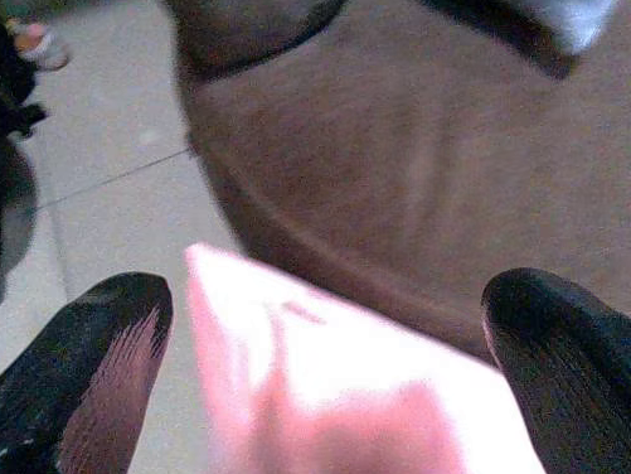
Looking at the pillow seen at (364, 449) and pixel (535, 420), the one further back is the pillow seen at (364, 449).
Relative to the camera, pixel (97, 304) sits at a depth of 7.8 centimeters.
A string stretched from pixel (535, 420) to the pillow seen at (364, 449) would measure 19.4 centimeters.
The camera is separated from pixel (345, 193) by 30.6 centimeters.
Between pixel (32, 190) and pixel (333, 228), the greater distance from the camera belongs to pixel (32, 190).
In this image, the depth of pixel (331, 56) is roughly 34.9 centimeters.
